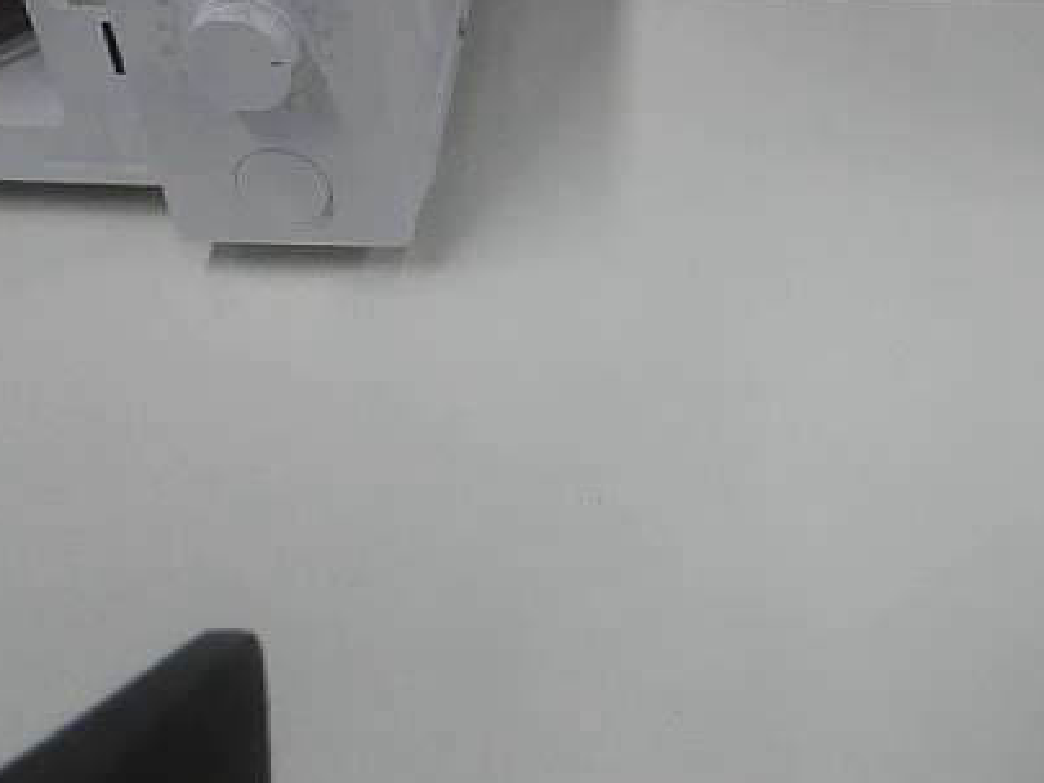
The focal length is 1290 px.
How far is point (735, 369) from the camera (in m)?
0.49
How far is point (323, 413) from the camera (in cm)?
47.3
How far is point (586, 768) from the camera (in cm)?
37.8
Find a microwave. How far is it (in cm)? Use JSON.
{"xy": [199, 11], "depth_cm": 43.9}
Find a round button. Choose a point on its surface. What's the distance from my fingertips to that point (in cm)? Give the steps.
Where the fingertips would meet: pixel (686, 730), depth ≈ 12.0 cm
Round button: pixel (284, 186), depth ≈ 49.3 cm
Ahead = object depth - fingertip depth = 49.3 - 12.0 = 37.3 cm
Right of the fingertips ≈ -15.2 cm
Down from the fingertips ≈ -11.1 cm
Straight-line distance = sqrt(ahead^2 + right^2 + down^2) = sqrt(37.3^2 + (-15.2)^2 + (-11.1)^2) = 41.8 cm
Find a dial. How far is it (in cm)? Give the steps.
Position in the image: (238, 45)
Edge pixels: (211, 102), (275, 6)
Apparent size = sqrt((275 - 211)^2 + (102 - 6)^2) = 115 px
Actual size ≈ 4.1 cm
Depth = focal length * actual size / apparent size = 1290 * 4.1 / 115 = 46.0 cm
